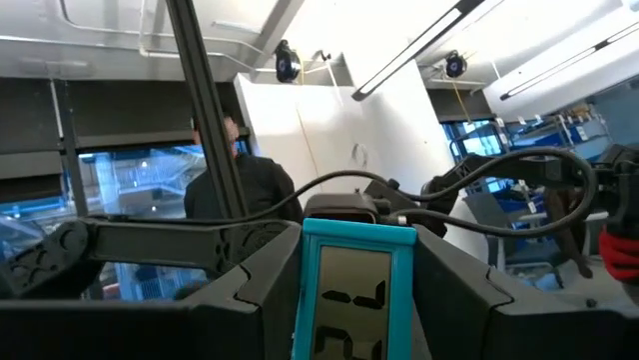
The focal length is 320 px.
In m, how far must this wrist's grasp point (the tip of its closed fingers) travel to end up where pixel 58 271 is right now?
0.32

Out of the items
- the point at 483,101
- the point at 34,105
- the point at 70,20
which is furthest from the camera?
the point at 483,101

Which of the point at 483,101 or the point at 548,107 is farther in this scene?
the point at 483,101

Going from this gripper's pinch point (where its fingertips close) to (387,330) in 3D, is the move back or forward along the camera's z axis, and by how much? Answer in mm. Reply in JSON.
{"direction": "back", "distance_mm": 20}

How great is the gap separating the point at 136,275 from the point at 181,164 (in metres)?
0.97

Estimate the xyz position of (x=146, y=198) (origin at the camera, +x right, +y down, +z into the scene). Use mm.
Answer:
(-1457, 125, 2656)

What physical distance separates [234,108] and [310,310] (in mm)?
3114

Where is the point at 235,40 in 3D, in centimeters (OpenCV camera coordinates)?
(-72.4, -118.0, 266.2)

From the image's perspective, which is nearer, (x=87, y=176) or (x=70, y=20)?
(x=70, y=20)

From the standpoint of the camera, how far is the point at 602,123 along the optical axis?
12.698 ft

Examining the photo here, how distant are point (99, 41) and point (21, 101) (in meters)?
0.71

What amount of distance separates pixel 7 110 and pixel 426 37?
3092 mm

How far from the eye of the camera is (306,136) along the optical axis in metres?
3.08

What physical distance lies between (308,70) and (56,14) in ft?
6.41

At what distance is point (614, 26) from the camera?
354.5 cm

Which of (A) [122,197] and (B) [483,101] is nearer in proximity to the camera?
(A) [122,197]

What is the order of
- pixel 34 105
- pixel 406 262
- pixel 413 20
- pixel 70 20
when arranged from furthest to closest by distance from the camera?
pixel 413 20 > pixel 34 105 > pixel 70 20 > pixel 406 262

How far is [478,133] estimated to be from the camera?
4358 mm

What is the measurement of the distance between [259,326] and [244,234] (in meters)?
0.24

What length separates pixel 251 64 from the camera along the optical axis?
9.776 ft

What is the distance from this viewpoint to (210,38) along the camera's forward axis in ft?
8.37

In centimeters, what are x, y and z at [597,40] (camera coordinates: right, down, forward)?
(315.3, -163.6, 367.2)

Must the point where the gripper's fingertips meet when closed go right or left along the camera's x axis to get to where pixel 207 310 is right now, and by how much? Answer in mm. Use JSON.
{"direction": "left", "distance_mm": 25}

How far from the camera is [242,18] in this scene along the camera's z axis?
8.120ft

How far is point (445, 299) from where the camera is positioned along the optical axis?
7.7 cm

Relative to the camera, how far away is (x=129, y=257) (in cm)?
30.0

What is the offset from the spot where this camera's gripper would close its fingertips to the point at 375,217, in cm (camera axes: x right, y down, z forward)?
(2.6, 0.4, 10.9)
